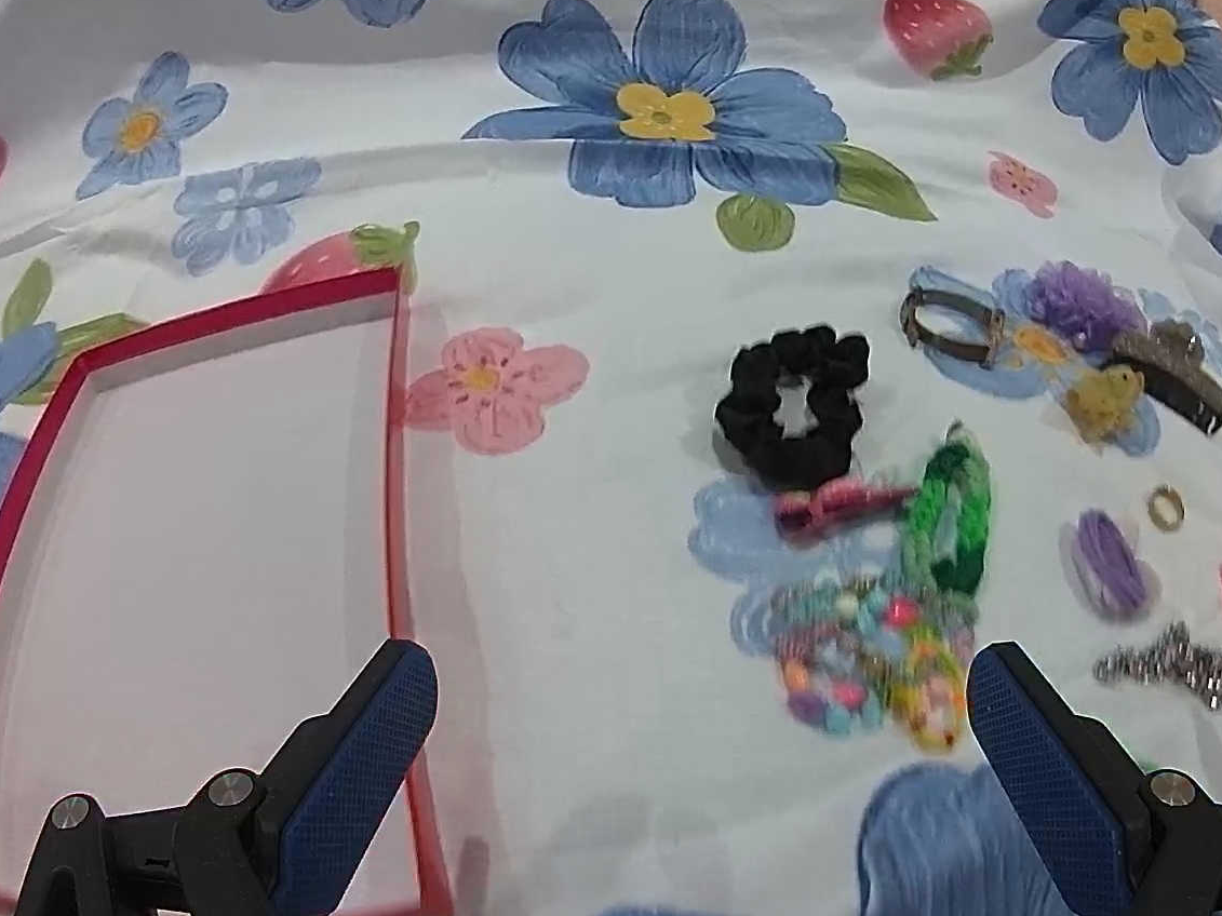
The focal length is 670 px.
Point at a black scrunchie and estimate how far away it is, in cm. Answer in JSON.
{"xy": [789, 465], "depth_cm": 24.9}
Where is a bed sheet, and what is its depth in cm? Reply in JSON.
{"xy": [663, 75], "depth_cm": 45.9}
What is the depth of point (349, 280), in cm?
28.9
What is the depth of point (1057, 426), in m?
0.297
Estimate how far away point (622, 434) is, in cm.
26.4
